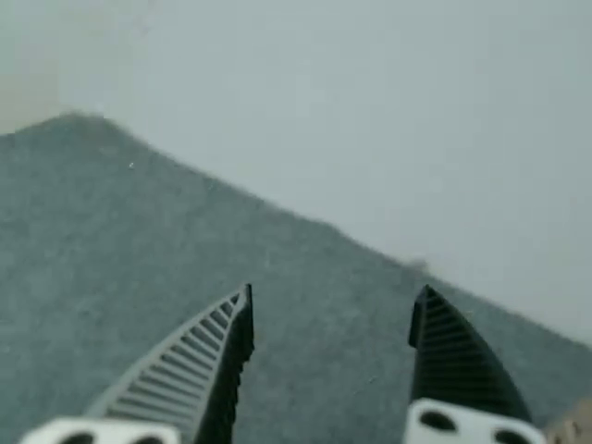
Question: Report the depth value at the spot at pixel column 69, row 153. Report lengths in m. A rough figure will do. Number only.
Answer: 0.45

Question: Camera-to-spot at pixel column 552, row 325 range, in m? A rough figure will do. Number only.
Answer: 0.47

Question: What's the camera depth reading for the spot at pixel column 506, row 226, in m? A rough figure will do. Number only.
Answer: 0.43

Question: Quick one: depth of the spot at pixel column 456, row 44, in m? A rough figure will do. Number only.
Answer: 0.36

Question: How far from the camera would you say the spot at pixel column 519, row 287 is, in m? A rough figure will do. Number only.
Answer: 0.46

Question: Along the viewing direction, how far away is the spot at pixel column 148, row 16, in m? A rough figure will do. Number only.
Answer: 0.44

